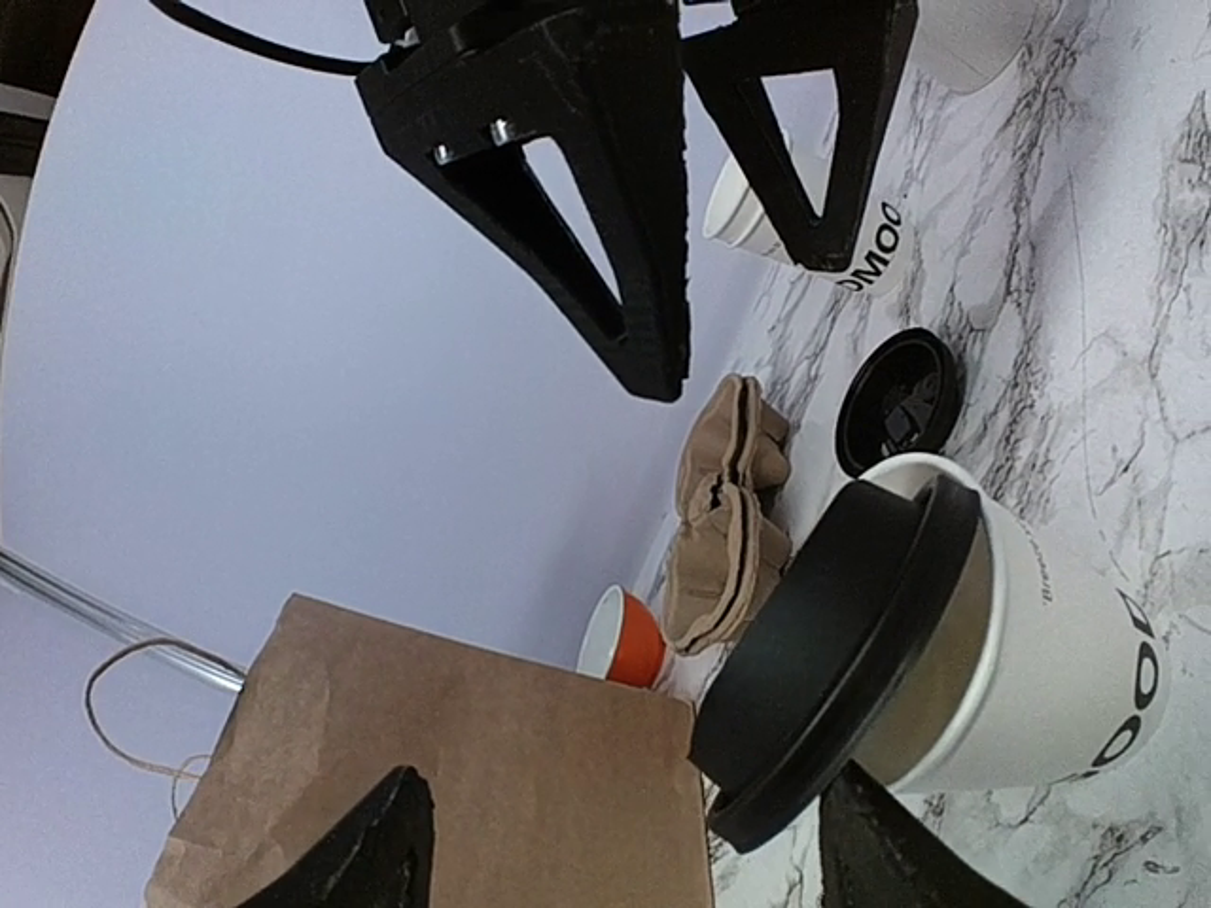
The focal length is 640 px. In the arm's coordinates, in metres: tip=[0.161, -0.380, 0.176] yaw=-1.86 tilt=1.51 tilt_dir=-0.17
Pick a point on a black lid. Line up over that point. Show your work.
Black lid: pixel (901, 405)
Going straight down, the gripper lands at: (738, 817)
Gap right in the image ≈ 0.012 m
Gap up in the image ≈ 0.252 m
Image right, in the arm's axes = (cos(yaw), sin(yaw)) = (cos(-1.86), sin(-1.86)) = (-0.285, -0.958)
Image up, in the arm's axes = (-sin(yaw), cos(yaw)) = (0.958, -0.285)
Move = gap right × image right + gap up × image up = 0.012 × (-0.285, -0.958) + 0.252 × (0.958, -0.285) = (0.238, -0.083) m
New position = tip + move = (0.161, -0.380) + (0.238, -0.083) = (0.399, -0.463) m
Distance to move = √(0.238² + (-0.083)²) = 0.252 m
Already lined up (within 0.02 m)? 0.252 ≥ 0.02, so no
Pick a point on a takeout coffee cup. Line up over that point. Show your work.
Takeout coffee cup: pixel (625, 651)
Going straight down, the gripper lands at: (738, 817)
Gap right in the image ≈ -0.292 m
Gap up in the image ≈ 0.312 m
Image right, in the arm's axes = (cos(yaw), sin(yaw)) = (cos(-1.86), sin(-1.86)) = (-0.285, -0.958)
Image up, in the arm's axes = (-sin(yaw), cos(yaw)) = (0.958, -0.285)
Move = gap right × image right + gap up × image up = -0.292 × (-0.285, -0.958) + 0.312 × (0.958, -0.285) = (0.382, 0.191) m
New position = tip + move = (0.161, -0.380) + (0.382, 0.191) = (0.543, -0.189) m
Distance to move = √(0.382² + 0.191²) = 0.427 m
Already lined up (within 0.02 m)? 0.427 ≥ 0.02, so no
